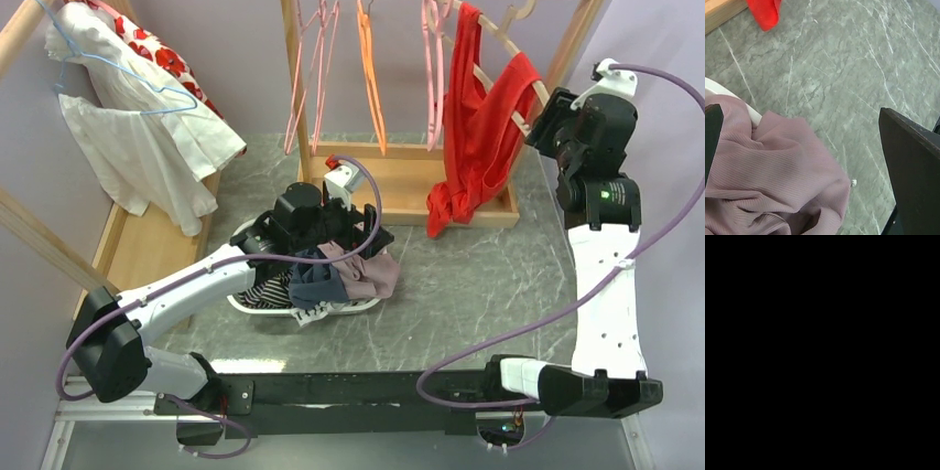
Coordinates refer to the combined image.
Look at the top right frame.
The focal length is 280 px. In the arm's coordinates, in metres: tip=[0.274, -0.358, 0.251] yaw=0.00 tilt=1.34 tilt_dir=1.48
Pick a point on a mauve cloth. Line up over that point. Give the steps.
Mauve cloth: pixel (777, 185)
Going straight down, the gripper lands at: (762, 146)
Error right in the image ~ 0.012 m
Error up in the image ~ -0.031 m
Image right, in the arm's axes = (cos(yaw), sin(yaw)) = (cos(0.00), sin(0.00)) = (1.000, 0.000)
Image up, in the arm's axes = (-sin(yaw), cos(yaw)) = (0.000, 1.000)
Move = error right * image right + error up * image up = 0.012 * (1.000, 0.000) + (-0.031) * (0.000, 1.000) = (0.012, -0.031) m
Target = tip + move = (0.274, -0.358) + (0.012, -0.031) = (0.286, -0.389) m
Distance to move = sqrt(0.012**2 + (-0.031)**2) = 0.033 m
Lined up before the move (within 0.02 m)? 0.033 >= 0.02, so no
